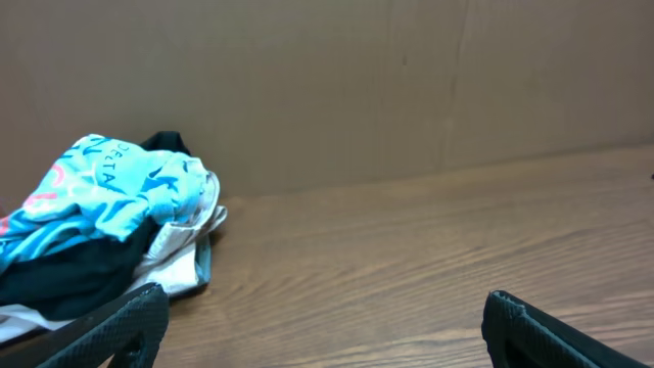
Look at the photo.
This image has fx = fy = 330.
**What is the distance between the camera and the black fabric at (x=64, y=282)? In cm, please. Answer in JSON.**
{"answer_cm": 32.3}

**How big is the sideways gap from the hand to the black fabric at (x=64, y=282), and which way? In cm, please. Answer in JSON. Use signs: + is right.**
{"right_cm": -25.8}

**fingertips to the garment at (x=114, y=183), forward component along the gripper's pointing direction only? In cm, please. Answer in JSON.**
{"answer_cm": 30.7}

